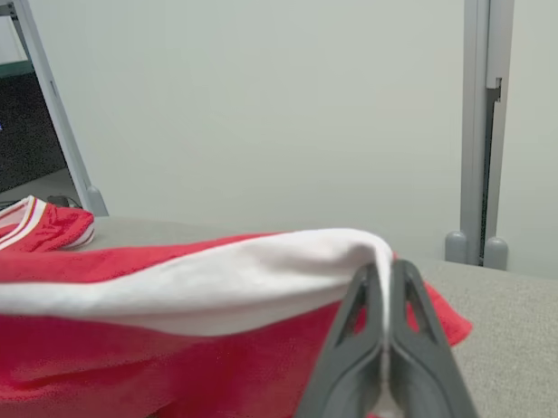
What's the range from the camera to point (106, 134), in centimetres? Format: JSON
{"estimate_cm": 118.2}

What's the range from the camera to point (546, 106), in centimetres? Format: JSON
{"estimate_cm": 59.2}

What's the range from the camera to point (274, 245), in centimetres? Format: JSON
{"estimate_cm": 10.8}

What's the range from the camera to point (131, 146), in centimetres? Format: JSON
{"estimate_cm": 114.7}

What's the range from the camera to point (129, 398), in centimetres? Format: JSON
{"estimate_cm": 16.8}

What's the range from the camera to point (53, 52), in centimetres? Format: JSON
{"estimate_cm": 116.2}

